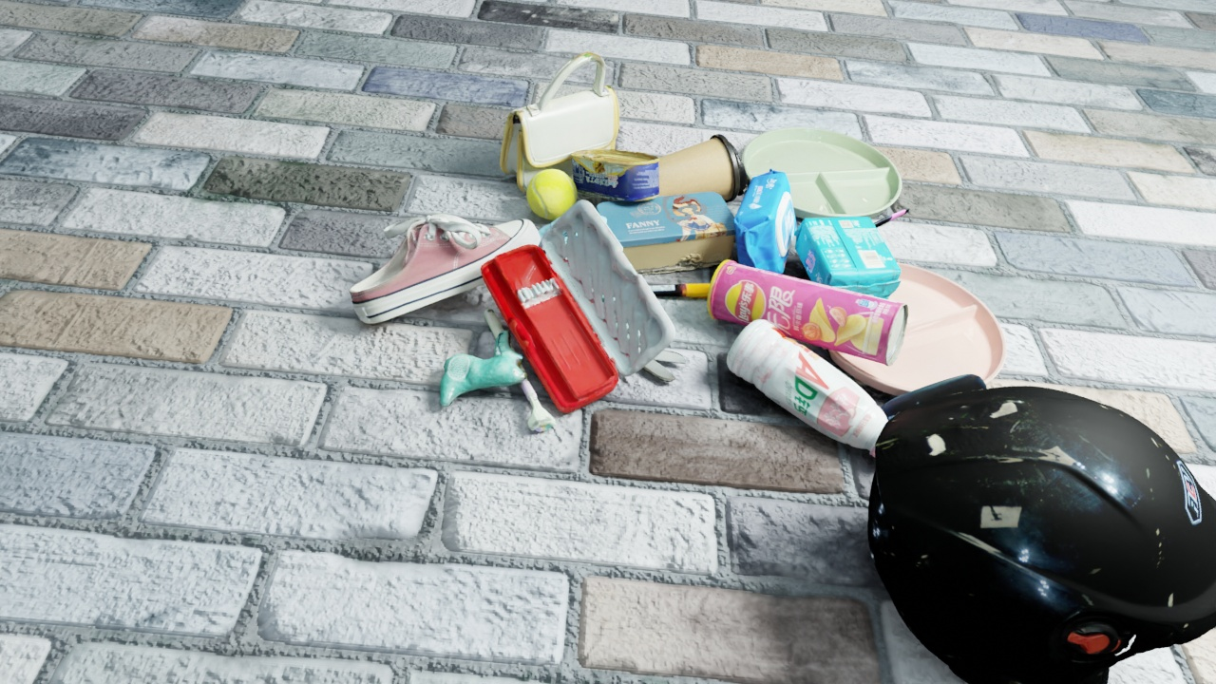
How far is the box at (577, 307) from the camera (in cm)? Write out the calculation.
Edge pixels: (544, 225), (641, 370)
Real size ≈ 18.6 cm
Size in pixels = √((641 − 544)² + (370 − 225)²) = 174 px
Focal length ≈ 870 px
Depth = focal length × real size / size in pixels = 870 × 18.6 / 174 = 93.0 cm
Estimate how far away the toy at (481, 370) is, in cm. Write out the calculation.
Edge pixels: (440, 382), (522, 356)
Real size ≈ 9.0 cm
Size in pixels = √((522 − 440)² + (382 − 356)²) = 86 px
Depth = focal length × real size / size in pixels = 870 × 9.0 / 86 = 91.0 cm
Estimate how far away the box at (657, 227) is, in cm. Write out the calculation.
Edge pixels: (609, 227), (733, 216)
Real size ≈ 15.6 cm
Size in pixels = √((733 − 609)² + (227 − 216)²) = 124 px
Depth = focal length × real size / size in pixels = 870 × 15.6 / 124 = 109.5 cm
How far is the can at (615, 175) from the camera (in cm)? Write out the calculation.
Edge pixels: (572, 175), (659, 175)
Real size ≈ 11.1 cm
Size in pixels = 659 − 572 = 87 px
Depth = focal length × real size / size in pixels = 870 × 11.1 / 87 = 111.0 cm
